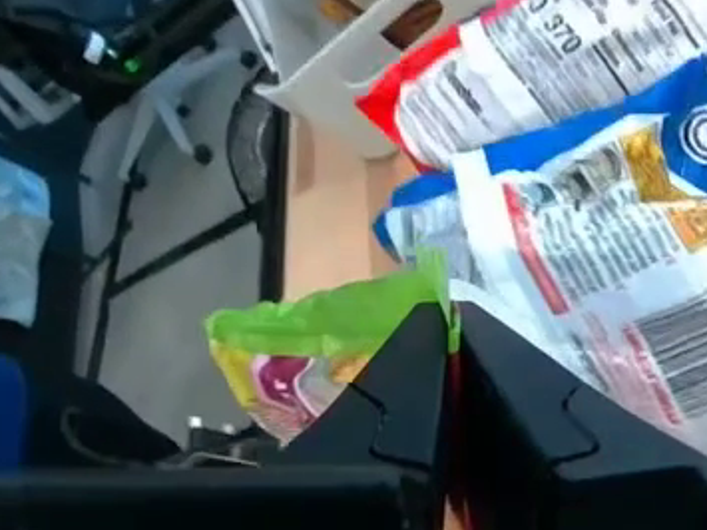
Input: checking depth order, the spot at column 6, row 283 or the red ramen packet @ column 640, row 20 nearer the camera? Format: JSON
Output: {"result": "red ramen packet @ column 640, row 20"}
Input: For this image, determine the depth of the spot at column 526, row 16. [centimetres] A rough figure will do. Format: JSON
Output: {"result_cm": 18}
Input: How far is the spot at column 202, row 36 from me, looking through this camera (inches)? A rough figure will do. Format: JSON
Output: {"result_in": 23}
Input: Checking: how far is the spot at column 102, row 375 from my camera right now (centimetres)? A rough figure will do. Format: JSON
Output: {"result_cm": 212}
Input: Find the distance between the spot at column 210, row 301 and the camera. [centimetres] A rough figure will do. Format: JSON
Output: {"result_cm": 189}
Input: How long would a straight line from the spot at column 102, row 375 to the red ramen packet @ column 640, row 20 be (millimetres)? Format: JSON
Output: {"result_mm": 2176}
